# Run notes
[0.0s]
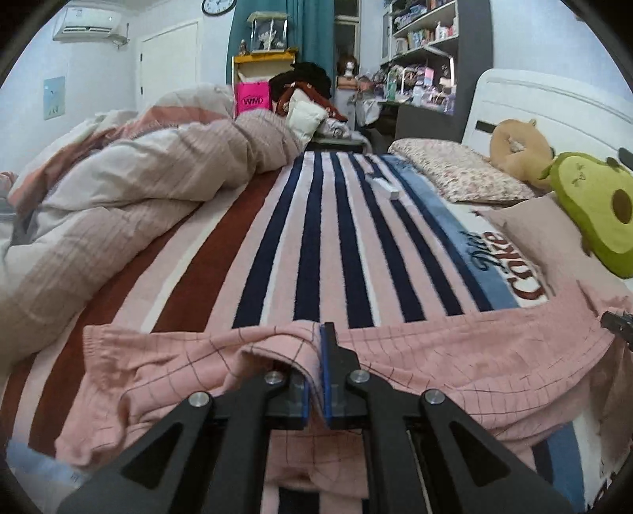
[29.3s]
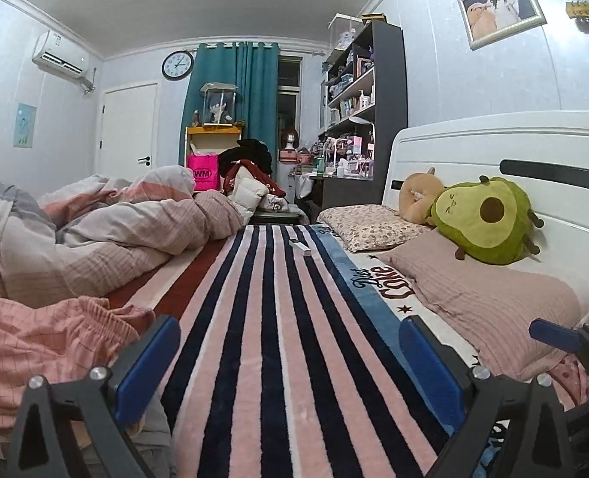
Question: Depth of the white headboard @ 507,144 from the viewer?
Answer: 0.682 meters

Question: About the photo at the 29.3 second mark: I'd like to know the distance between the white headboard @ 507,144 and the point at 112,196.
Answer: 1.379 meters

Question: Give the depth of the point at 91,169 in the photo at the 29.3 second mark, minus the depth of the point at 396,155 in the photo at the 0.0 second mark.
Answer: 1.498 meters

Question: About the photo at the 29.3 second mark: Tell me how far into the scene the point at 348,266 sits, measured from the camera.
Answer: 0.861 meters

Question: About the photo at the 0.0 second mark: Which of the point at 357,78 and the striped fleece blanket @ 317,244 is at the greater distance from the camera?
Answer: The point at 357,78

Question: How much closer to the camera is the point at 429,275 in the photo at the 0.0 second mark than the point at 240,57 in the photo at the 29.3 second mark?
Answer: 2.167 meters

